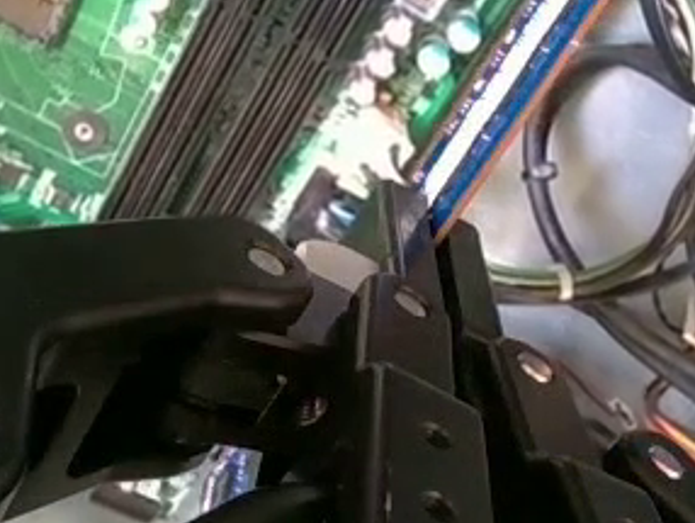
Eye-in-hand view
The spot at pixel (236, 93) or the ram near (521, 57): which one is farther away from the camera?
The spot at pixel (236, 93)
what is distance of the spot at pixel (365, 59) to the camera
9.6 inches
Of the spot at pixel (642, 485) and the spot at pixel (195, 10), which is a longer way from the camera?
The spot at pixel (195, 10)
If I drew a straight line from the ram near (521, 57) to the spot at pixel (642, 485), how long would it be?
3.0 inches
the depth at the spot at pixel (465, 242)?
5.9 inches
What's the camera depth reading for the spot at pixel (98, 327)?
3.5 inches
